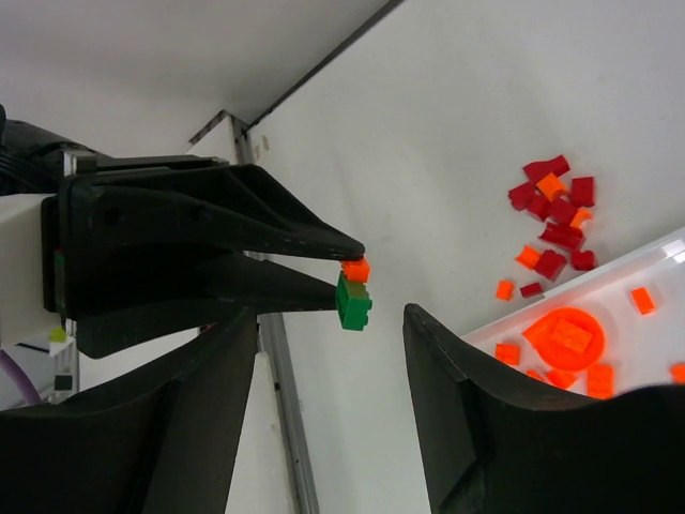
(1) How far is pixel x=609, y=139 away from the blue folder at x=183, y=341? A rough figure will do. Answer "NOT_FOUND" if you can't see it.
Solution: NOT_FOUND
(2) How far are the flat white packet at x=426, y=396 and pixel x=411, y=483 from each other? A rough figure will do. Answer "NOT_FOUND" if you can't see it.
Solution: NOT_FOUND
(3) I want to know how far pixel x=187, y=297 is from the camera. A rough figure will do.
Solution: 19 centimetres
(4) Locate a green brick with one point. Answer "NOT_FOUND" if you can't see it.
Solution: x=353, y=303
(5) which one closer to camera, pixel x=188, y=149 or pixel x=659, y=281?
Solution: Pixel x=659, y=281
